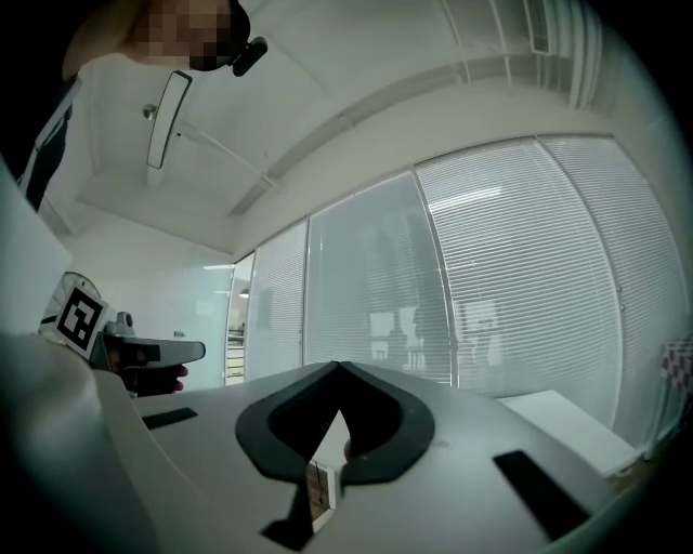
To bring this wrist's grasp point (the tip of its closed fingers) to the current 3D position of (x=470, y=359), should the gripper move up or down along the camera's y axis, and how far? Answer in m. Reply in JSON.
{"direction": "down", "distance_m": 0.356}

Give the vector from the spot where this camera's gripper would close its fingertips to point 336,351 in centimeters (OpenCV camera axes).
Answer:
(-7.0, 45.9, 95.6)

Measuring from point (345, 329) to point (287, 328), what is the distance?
23.40 inches

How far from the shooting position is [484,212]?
2.416 ft

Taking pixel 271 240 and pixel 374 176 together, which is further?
pixel 271 240

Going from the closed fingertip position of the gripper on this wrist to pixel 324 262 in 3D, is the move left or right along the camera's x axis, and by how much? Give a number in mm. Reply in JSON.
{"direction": "left", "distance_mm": 180}

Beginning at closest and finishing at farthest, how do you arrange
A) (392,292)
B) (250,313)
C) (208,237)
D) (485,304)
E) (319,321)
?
(485,304) < (392,292) < (319,321) < (250,313) < (208,237)

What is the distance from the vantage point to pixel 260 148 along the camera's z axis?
1.552 metres

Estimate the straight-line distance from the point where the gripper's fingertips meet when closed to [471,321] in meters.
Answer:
0.869

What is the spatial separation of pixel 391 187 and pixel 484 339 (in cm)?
114.2

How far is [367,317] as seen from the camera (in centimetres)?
100.4

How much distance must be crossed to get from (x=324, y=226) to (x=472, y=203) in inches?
44.59

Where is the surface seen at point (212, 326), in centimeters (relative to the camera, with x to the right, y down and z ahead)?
(-191.8, 70.9, 189.3)

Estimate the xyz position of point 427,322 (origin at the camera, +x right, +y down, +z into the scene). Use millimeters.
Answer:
(427, 249, 810)

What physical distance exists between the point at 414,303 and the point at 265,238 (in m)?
1.830

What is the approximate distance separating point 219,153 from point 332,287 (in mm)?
2184

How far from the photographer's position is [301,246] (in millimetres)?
1508

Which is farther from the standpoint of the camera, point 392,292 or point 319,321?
point 319,321

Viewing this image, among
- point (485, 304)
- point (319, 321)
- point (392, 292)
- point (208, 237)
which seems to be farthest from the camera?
point (208, 237)

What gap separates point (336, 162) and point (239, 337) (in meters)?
2.584

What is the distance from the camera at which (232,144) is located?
4.478 feet

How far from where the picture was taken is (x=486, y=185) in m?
0.742

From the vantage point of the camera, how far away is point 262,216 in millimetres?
2125

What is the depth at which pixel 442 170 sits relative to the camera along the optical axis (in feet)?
3.015

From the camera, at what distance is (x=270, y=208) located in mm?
2060

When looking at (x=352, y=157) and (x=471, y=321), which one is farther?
(x=352, y=157)

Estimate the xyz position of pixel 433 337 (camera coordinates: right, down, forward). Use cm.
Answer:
(45.2, 31.8, 77.3)
